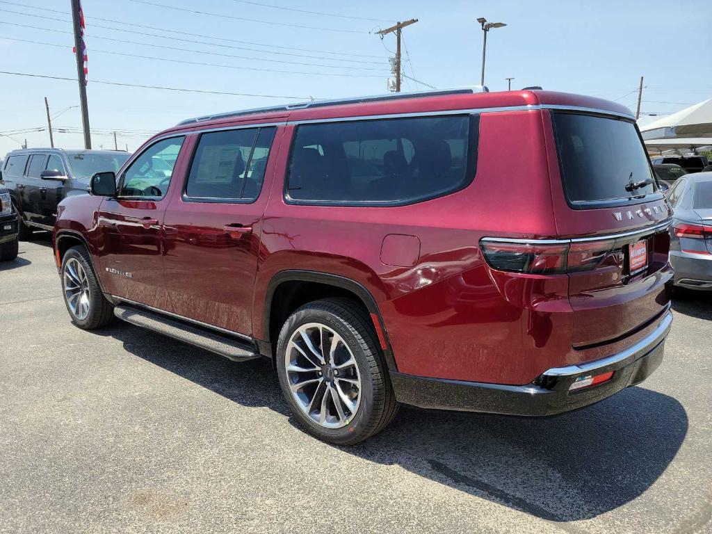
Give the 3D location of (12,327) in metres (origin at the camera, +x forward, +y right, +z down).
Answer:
(5.55, -3.49, 0.61)

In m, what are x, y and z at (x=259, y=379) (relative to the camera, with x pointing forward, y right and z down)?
(4.21, -0.75, 0.87)

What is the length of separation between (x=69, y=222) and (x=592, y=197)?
184 inches

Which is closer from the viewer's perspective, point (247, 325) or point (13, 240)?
point (247, 325)

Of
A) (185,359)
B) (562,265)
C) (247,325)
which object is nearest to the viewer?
(562,265)

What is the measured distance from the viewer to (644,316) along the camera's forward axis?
2816 mm

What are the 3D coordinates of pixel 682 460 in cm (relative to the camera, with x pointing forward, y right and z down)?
(302, 180, 107)

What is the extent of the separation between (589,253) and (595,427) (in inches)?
60.5

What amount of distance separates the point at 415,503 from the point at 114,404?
2.23 m

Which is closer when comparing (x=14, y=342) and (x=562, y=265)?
(x=562, y=265)

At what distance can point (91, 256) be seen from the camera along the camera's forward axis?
5012 millimetres

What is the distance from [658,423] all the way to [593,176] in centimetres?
185

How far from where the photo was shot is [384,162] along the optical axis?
115 inches

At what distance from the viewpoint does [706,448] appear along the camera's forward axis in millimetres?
3148

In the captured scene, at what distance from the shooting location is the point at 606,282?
2.50 metres

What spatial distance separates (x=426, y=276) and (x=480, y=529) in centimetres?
116

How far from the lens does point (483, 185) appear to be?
250cm

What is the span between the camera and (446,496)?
2.71m

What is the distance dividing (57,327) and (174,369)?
1933mm

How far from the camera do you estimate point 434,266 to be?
2.56 metres

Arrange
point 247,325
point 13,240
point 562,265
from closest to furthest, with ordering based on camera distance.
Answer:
point 562,265 → point 247,325 → point 13,240

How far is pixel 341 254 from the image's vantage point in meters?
2.91
